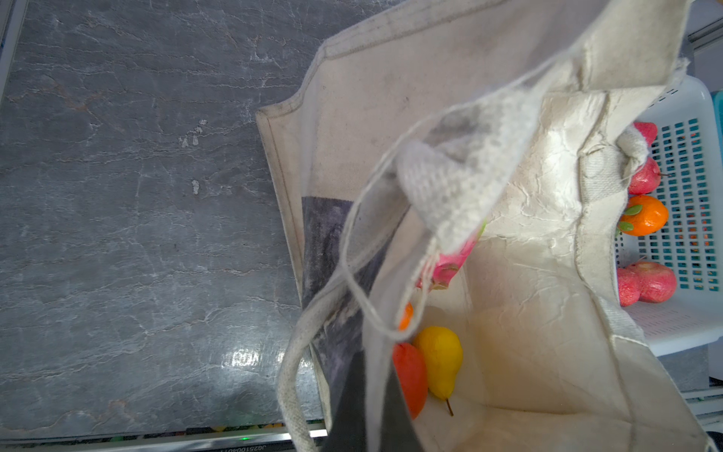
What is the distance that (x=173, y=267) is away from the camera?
26.5 centimetres

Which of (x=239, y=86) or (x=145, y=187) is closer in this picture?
(x=145, y=187)

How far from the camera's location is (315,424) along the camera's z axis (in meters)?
0.296

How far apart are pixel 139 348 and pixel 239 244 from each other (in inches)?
5.15

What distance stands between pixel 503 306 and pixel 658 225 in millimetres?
334

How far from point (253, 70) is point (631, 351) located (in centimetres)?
45.9

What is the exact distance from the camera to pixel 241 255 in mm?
284

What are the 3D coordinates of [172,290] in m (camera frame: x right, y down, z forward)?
(-0.201, 0.066, 0.263)

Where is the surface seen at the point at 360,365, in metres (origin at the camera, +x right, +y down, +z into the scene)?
(-0.002, 0.043, 0.082)

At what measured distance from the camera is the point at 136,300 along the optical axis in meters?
0.254

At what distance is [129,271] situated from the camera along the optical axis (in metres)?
0.254

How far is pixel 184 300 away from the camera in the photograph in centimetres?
26.5

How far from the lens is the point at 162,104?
0.895ft

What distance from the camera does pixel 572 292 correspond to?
26.1 centimetres

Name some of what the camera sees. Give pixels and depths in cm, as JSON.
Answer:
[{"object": "small pear", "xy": [440, 360], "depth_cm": 27.6}]

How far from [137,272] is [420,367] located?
0.301 meters

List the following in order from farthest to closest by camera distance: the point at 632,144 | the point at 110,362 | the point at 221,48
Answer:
1. the point at 221,48
2. the point at 110,362
3. the point at 632,144
